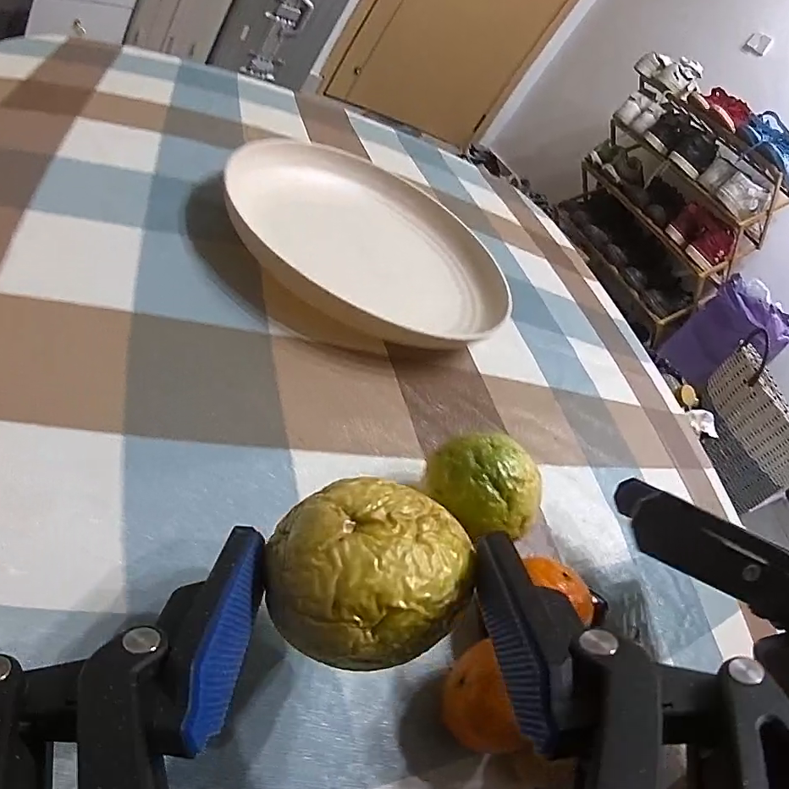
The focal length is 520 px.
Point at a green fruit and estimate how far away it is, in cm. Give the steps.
Position in the image: (482, 481)
Opposite edges: (444, 442), (531, 526)
Size in the image = √((531 - 444)² + (526 - 442)²) = 121 px
Real size ≈ 4.6 cm
Distance = focal length × real size / size in the image = 520 × 4.6 / 121 = 19.8 cm
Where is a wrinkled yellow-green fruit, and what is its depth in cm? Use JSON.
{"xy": [367, 582], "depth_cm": 10.2}
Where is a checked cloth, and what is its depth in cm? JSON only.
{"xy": [29, 350], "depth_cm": 16.8}
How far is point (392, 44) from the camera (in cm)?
197.6
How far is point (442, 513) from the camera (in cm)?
12.0
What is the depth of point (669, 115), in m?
1.347
